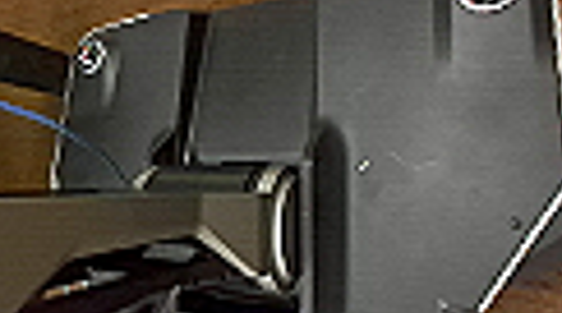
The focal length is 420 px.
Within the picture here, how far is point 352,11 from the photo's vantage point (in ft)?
1.543

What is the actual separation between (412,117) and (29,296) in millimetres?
363

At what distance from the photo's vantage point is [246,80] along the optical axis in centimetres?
55.5

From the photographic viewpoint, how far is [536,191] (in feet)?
1.259

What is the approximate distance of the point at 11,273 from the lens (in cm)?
16.8

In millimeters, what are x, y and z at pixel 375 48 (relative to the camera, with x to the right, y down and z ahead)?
(101, -117, 454)

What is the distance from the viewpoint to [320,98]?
464 millimetres

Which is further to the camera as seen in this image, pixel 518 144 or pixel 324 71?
pixel 324 71

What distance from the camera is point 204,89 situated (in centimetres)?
57.7

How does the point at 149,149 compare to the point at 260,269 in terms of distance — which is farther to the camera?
the point at 149,149

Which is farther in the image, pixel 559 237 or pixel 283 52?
pixel 283 52

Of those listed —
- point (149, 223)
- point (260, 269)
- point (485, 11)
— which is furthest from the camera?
point (485, 11)

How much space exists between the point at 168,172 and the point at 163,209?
0.159m

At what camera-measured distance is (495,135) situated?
403 millimetres

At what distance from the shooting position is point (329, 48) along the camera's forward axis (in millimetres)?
472

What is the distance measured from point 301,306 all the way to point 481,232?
0.178 meters

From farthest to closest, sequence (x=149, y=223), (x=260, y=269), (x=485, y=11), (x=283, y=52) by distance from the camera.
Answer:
(x=283, y=52) → (x=485, y=11) → (x=260, y=269) → (x=149, y=223)

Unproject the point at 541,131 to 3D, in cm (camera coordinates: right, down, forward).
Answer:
(22.9, -2.3, 38.9)

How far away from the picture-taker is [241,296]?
1.666 feet

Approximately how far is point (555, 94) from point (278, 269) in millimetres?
291

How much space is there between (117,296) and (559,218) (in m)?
0.359

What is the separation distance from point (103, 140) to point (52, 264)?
430 mm

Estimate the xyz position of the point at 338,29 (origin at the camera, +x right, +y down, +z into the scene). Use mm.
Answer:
(65, -144, 472)
